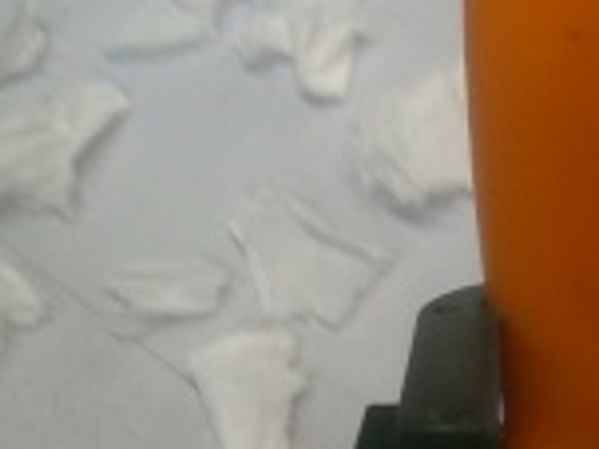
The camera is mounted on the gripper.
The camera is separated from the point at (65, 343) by 29.0 cm.
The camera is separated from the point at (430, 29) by 30.9 cm.
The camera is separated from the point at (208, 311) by 27.4 cm.
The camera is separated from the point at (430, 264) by 25.4 cm.
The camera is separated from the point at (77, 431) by 26.9 cm.
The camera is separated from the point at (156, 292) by 28.7 cm.
